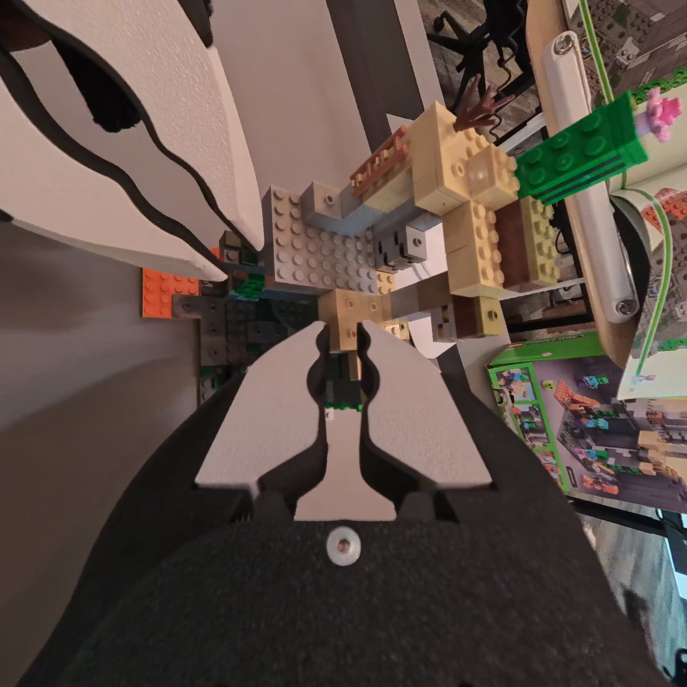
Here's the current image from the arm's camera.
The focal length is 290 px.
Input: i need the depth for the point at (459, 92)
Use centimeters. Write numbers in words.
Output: one hundred seventy-six centimetres
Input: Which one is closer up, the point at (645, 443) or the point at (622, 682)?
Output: the point at (622, 682)
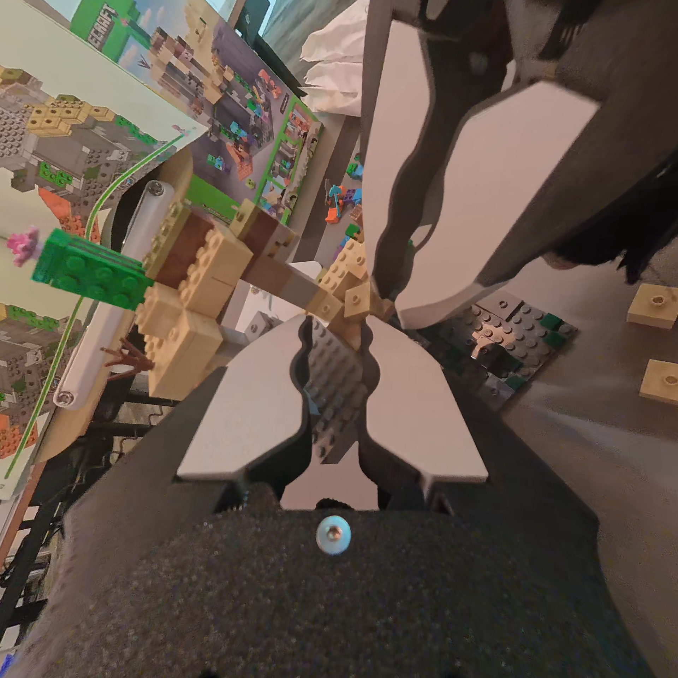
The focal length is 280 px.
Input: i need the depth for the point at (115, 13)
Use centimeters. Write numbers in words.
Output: twenty-nine centimetres
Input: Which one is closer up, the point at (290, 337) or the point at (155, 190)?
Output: the point at (290, 337)
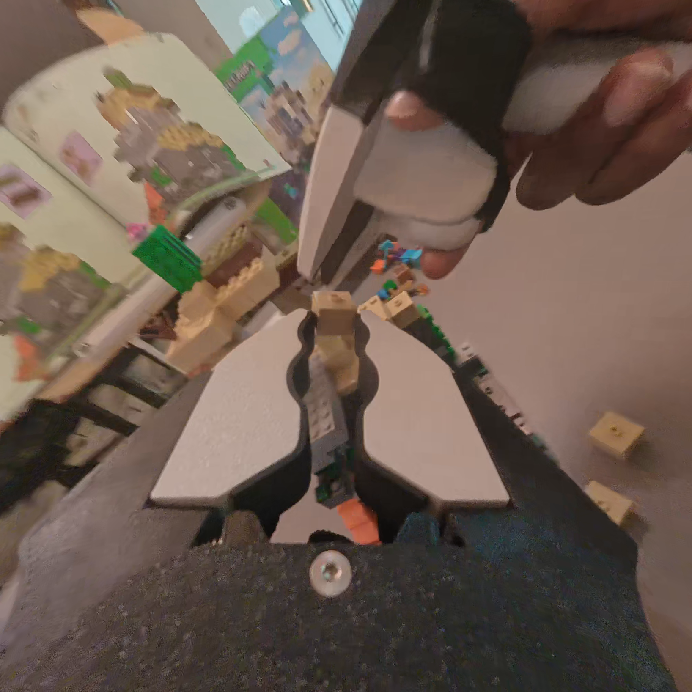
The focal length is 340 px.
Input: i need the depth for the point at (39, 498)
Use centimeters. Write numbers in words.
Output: two hundred sixty-four centimetres
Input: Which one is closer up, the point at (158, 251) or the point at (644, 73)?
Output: the point at (644, 73)
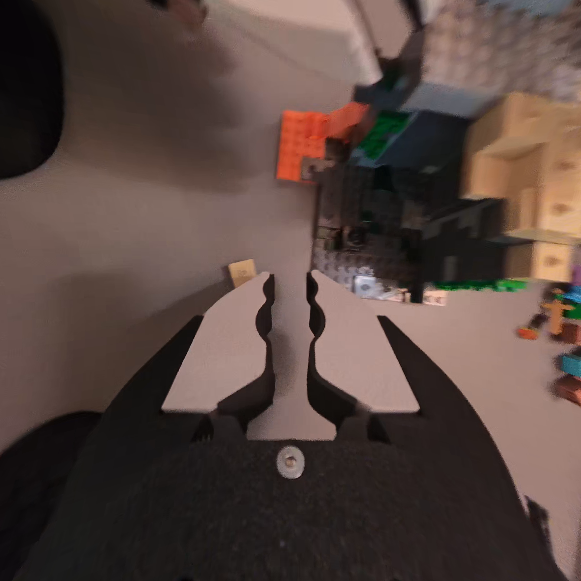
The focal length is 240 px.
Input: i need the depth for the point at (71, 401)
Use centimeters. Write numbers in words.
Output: seventeen centimetres
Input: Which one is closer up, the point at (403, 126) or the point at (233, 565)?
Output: the point at (233, 565)
